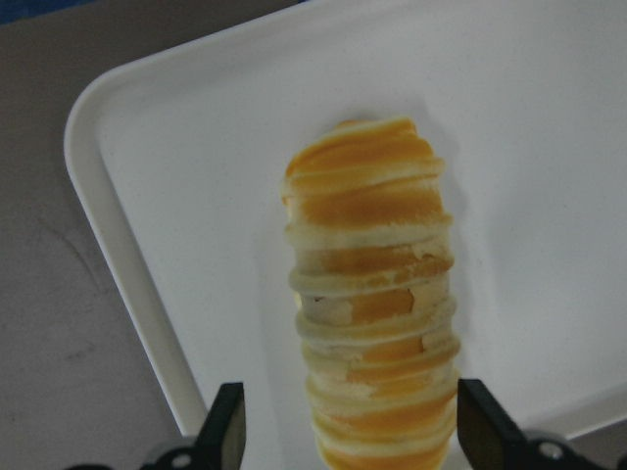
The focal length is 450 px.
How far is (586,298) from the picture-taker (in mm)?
215

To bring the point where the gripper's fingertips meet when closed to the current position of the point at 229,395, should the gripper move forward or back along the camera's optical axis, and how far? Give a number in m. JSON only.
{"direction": "back", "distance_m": 0.020}

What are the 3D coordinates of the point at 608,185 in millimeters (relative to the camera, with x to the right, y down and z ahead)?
(132, -21, 206)

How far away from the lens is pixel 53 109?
18.8 cm

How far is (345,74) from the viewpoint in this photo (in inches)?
7.52

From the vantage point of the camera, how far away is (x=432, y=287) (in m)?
0.17

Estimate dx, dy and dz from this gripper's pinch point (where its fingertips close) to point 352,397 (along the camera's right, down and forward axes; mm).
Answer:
(2, 4, 16)

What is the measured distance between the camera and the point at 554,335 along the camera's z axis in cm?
21.7

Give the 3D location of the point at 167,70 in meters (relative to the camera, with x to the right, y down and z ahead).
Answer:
(-0.063, -0.067, 0.186)

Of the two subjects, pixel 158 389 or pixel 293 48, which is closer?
pixel 293 48

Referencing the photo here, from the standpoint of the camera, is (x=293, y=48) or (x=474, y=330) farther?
(x=474, y=330)

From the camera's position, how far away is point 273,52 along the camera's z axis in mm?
188

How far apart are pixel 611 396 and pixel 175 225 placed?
22.7 centimetres

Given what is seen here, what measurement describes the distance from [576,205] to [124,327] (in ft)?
0.70

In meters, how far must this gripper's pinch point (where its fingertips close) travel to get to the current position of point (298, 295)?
0.05

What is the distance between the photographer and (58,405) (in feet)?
0.69

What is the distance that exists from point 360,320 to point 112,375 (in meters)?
0.12

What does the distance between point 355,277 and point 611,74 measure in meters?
0.15

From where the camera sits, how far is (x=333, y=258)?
6.55 inches

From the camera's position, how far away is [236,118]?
0.19 metres

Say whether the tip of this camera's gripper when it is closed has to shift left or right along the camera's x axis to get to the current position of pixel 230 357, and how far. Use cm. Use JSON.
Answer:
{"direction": "left", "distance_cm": 5.2}

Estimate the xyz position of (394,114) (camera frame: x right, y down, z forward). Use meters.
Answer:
(0.032, -0.051, 0.195)

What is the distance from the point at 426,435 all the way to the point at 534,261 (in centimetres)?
9.3

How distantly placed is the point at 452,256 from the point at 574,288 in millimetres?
80
